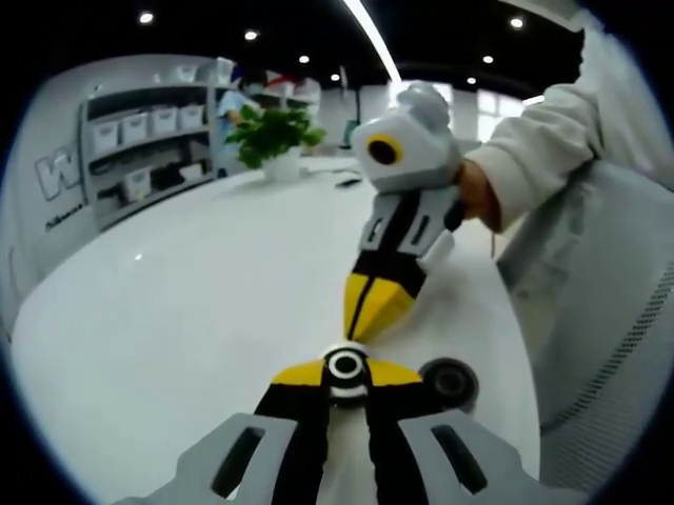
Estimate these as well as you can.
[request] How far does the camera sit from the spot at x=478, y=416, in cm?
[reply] about 9.4 centimeters
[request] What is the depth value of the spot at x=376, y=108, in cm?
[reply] about 418.9 centimeters
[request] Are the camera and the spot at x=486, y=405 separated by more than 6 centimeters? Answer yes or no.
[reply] yes
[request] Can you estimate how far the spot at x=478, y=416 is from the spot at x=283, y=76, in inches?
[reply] about 183.4 inches
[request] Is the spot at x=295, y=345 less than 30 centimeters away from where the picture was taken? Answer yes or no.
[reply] yes
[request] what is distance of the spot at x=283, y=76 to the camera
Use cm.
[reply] about 300.4 centimeters
